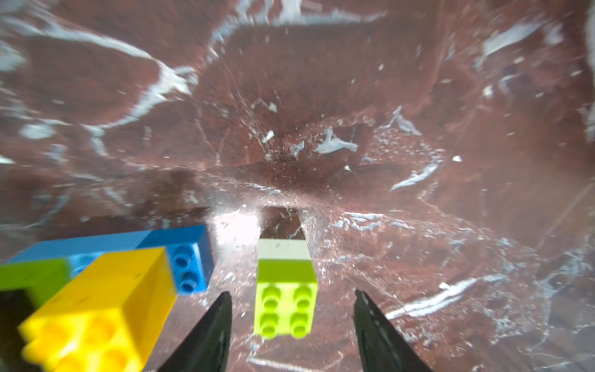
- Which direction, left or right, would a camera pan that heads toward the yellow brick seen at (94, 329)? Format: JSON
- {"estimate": "left"}
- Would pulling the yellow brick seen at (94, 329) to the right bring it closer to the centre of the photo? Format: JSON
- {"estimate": "yes"}
